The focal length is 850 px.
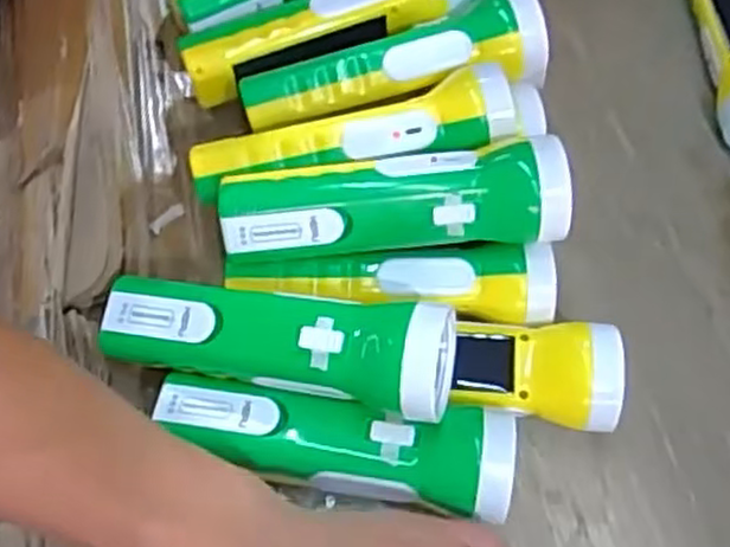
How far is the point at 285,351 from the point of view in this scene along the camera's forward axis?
38.2 cm

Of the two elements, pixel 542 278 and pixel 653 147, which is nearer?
pixel 542 278

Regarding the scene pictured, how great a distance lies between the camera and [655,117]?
536mm

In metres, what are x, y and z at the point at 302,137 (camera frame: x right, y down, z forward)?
(-0.032, -0.069, 0.427)

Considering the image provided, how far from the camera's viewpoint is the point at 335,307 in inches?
15.29

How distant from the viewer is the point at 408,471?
0.382m

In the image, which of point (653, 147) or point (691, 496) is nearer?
point (691, 496)

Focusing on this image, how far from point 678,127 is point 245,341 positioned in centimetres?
31.3

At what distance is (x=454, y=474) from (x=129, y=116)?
0.297 meters

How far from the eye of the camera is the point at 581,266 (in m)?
0.473

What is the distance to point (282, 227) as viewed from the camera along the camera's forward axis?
1.336ft

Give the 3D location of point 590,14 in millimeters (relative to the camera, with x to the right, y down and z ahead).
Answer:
(158, -181, 593)

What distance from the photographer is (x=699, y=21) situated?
0.563 metres

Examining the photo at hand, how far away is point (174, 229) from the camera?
0.482 meters

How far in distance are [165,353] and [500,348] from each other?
0.161 metres

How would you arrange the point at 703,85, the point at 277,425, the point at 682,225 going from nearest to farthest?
1. the point at 277,425
2. the point at 682,225
3. the point at 703,85

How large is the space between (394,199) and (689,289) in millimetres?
185

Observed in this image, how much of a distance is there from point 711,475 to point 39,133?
1.342 ft

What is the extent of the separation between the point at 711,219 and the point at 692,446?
141mm

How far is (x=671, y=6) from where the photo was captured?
57.8 centimetres

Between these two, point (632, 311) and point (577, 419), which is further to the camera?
point (632, 311)

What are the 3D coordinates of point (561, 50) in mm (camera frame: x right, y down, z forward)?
(134, -153, 580)

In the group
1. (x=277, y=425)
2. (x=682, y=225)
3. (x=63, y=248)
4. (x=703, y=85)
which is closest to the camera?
(x=277, y=425)
